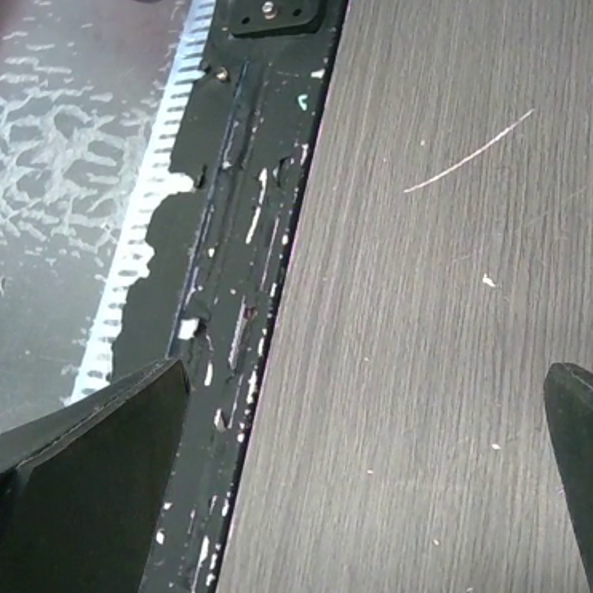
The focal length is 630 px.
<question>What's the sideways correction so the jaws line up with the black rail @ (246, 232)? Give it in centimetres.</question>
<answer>7.2 centimeters to the left</answer>
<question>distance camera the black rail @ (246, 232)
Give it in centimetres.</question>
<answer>around 37.2 centimeters</answer>
